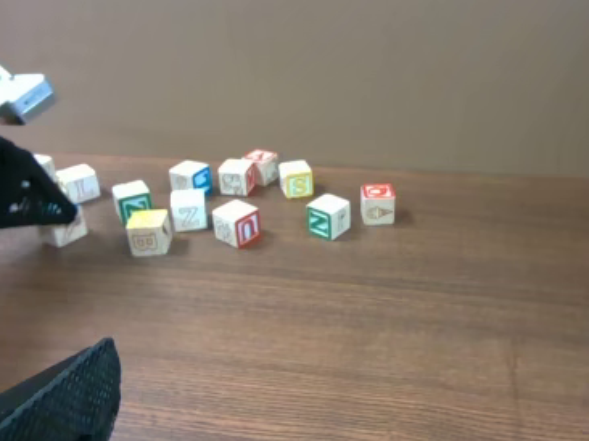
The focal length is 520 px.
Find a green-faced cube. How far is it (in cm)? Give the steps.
Location: (329, 210)
Endpoints: (328, 195), (328, 239)
Size in the image = 239 − 195 = 44 px
Actual size ≈ 4.1 cm
Distance from the camera = focal length × actual size ÷ size in the image = 520 × 4.1 ÷ 44 = 48.5 cm
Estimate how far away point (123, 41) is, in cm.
59.9
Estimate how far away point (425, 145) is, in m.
0.623
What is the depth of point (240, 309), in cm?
39.6
